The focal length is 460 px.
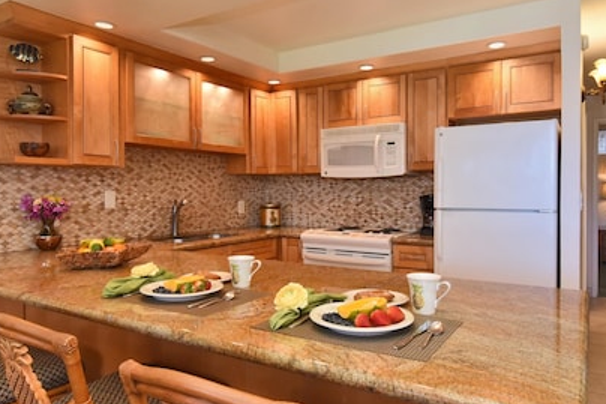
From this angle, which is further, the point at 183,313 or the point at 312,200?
the point at 312,200

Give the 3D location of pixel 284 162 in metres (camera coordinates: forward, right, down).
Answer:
(4.10, -0.16, -0.35)

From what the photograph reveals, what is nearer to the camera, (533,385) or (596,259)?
(533,385)

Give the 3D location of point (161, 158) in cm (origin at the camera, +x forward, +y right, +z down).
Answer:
(363, -109, -34)

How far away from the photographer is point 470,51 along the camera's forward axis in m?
3.03

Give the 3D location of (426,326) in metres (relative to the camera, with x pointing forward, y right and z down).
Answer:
(1.11, 0.31, 0.31)

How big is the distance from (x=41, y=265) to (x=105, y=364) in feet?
2.21

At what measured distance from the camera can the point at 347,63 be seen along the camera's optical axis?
11.4ft

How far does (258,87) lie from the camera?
4.06m

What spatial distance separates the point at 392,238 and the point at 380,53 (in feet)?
4.36

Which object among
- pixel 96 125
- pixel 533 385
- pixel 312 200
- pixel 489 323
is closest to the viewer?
pixel 533 385

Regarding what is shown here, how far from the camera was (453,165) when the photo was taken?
292 centimetres

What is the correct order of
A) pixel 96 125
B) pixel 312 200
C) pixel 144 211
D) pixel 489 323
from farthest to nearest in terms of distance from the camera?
pixel 312 200 > pixel 144 211 > pixel 96 125 > pixel 489 323

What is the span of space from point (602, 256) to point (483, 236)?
18.2ft

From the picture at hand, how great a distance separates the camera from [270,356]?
100 cm

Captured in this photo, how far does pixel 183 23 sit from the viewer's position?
107 inches

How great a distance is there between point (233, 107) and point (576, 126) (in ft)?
8.28

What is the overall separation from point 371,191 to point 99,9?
2.47 m

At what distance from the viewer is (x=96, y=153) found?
2833mm

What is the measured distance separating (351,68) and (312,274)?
7.11 ft

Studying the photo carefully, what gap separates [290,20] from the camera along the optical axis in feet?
10.0

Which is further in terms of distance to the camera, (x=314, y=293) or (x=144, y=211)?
(x=144, y=211)

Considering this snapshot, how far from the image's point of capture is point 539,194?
2628mm
